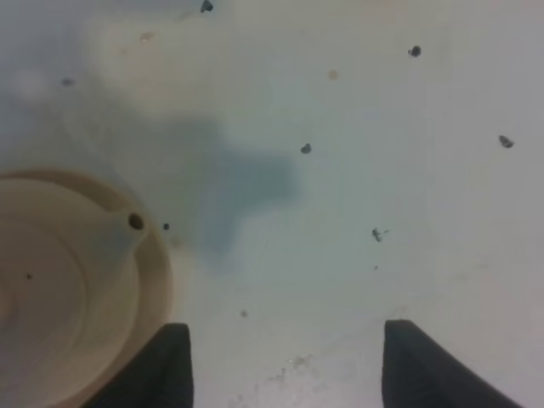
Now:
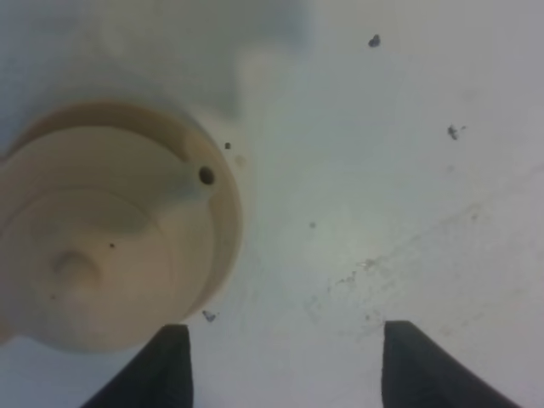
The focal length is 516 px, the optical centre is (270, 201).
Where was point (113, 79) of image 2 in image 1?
[65, 155]
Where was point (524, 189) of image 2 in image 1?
[445, 295]
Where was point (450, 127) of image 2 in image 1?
[374, 230]
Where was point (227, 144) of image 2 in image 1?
[166, 224]
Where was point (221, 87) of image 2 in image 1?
[166, 173]
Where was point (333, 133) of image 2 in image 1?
[267, 223]
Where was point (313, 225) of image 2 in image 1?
[243, 314]
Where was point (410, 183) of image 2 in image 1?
[338, 279]
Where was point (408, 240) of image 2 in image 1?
[338, 338]
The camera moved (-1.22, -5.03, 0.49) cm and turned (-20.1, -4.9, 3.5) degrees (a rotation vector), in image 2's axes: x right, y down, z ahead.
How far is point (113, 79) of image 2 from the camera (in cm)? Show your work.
In image 1: (65, 155)
Lens distortion: small
With the camera's turn undone = (65, 155) rotated by (20.1, 4.9, -3.5) degrees = (90, -24)
Parallax in y = -24 − 79 = -103 px
Pixels from centre = -24 − 201 = -225 px
Depth = (focal length × move down − pixels from centre × move ahead) ÷ parallax = (516 × (-5.03) − (-225) × 0.49) ÷ (-103) = (-2595.48 − (-110.25)) ÷ (-103) = -2485.23 ÷ (-103) = 24.1 cm
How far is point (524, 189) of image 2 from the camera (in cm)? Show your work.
In image 1: (445, 295)
Lens distortion: small
With the camera's turn undone = (445, 295) rotated by (20.1, 4.9, -3.5) degrees = (497, 99)
Parallax in y = 99 − 189 = -90 px
Pixels from centre = 99 − 201 = -102 px
Depth = (focal length × move down − pixels from centre × move ahead) ÷ parallax = (516 × (-5.03) − (-102) × 0.49) ÷ (-90) = (-2595.48 − (-49.98)) ÷ (-90) = -2545.5 ÷ (-90) = 28.3 cm
